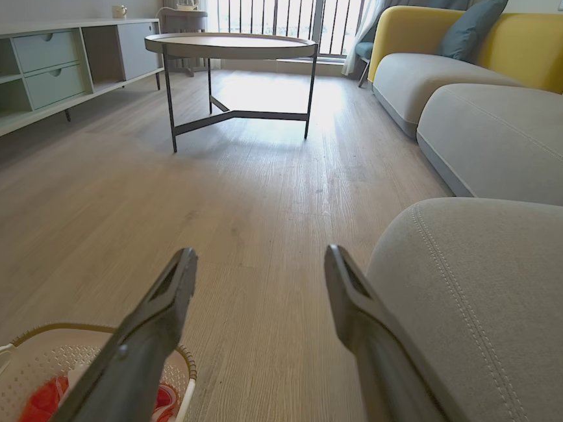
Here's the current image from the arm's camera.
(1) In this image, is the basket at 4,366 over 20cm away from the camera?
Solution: yes
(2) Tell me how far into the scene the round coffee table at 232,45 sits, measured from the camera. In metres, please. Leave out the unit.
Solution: 1.267
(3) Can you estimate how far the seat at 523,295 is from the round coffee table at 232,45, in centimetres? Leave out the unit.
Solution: 128.0
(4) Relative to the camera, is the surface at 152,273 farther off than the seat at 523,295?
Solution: yes
